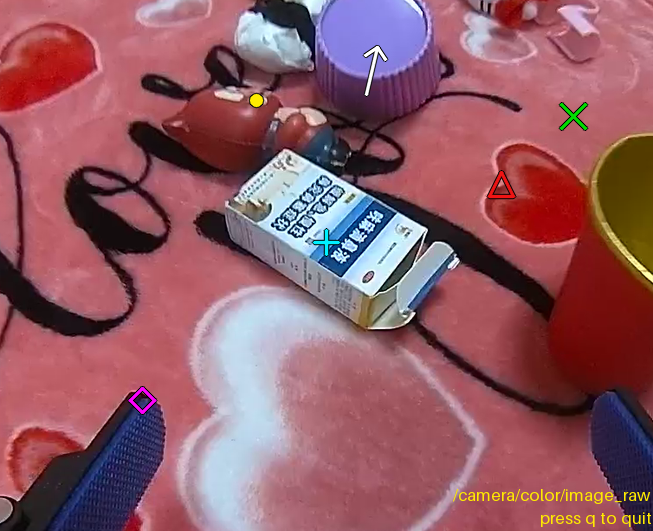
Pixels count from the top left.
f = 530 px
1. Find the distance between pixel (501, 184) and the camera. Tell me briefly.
Maybe 235mm.
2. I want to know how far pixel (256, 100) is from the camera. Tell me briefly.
Approximately 218mm.
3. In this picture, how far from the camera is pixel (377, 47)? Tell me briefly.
Roughly 224mm from the viewpoint.
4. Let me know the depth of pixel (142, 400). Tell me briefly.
108mm from the camera.
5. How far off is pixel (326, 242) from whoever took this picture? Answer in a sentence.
It's about 187mm away.
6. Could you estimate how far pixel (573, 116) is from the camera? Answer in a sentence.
Its depth is about 259mm.
